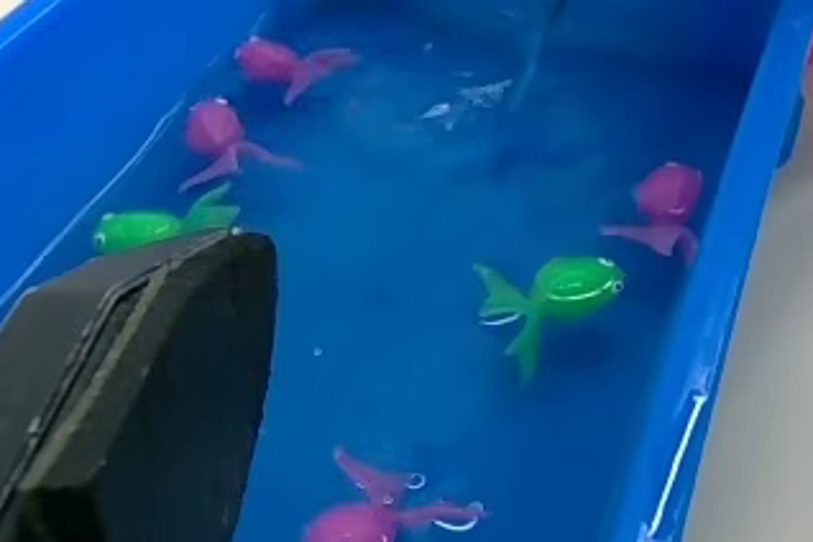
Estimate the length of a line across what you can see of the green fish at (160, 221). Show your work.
Physical size ≈ 3.8 cm
Endpoints: (92, 238), (229, 205)
Size in the image = √((229 - 92)² + (238 - 205)²) = 141 px
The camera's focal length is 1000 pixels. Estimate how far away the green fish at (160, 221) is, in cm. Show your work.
Depth = focal length · physical size / size in the image = 1000 · 3.8 / 141 = 27.0 cm
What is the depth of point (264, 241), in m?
0.096
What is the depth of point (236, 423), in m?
0.084
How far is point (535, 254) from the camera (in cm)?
27.0
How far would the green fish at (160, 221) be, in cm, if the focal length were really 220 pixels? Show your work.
Depth = focal length · physical size / size in the image = 220 · 3.8 / 141 = 5.9 cm
